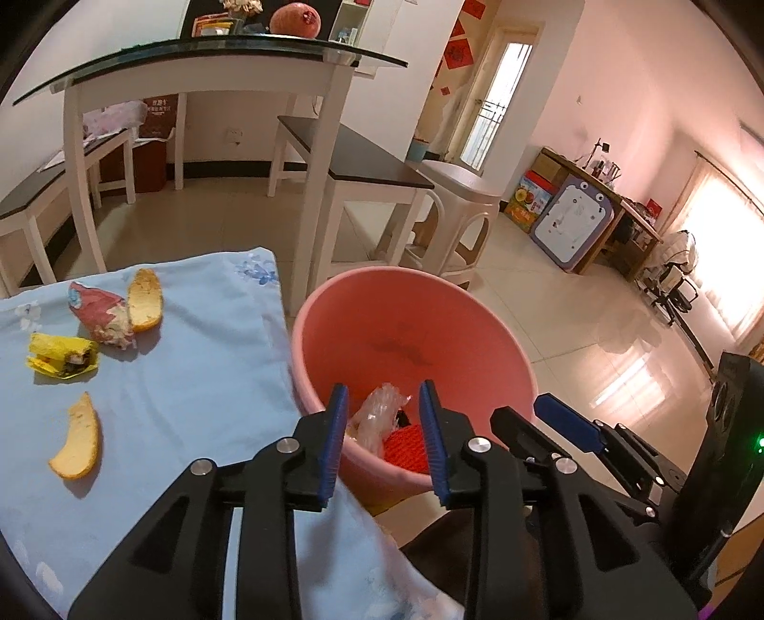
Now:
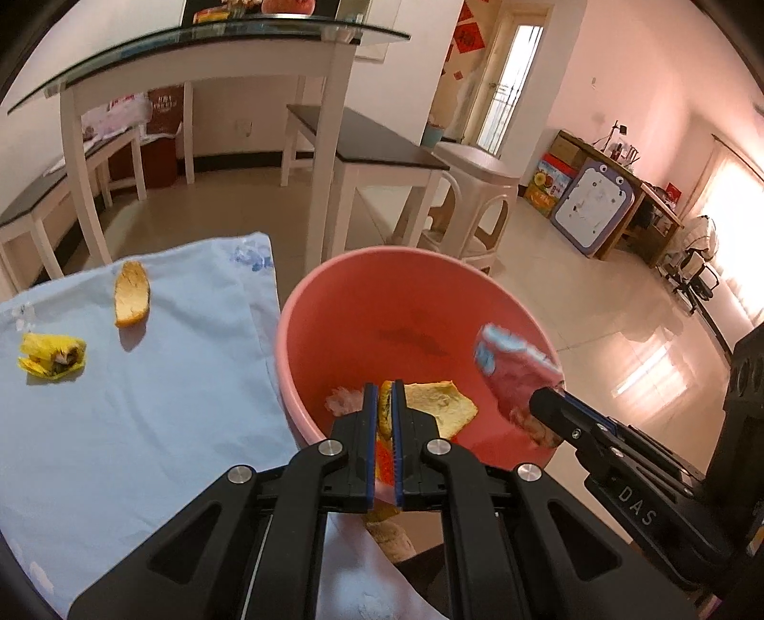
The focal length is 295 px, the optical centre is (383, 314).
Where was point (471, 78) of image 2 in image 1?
[458, 94]
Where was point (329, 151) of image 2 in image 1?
[322, 169]
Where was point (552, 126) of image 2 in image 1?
[536, 143]
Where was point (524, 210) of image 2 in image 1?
[504, 224]
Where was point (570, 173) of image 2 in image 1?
[551, 190]
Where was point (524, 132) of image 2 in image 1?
[507, 149]
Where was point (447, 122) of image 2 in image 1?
[432, 137]
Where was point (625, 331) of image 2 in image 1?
[601, 343]
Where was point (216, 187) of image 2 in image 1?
[204, 194]
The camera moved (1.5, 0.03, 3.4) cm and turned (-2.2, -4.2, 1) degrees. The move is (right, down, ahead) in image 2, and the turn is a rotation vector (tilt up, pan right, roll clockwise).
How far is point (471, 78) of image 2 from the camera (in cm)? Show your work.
Match in image 1: (458, 94)
Lens distortion: too large to triangulate
Depth by eye ≈ 228.1 cm
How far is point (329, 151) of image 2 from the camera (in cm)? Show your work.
Match in image 1: (322, 169)
Lens distortion: too large to triangulate
Depth by eye ≈ 53.2 cm
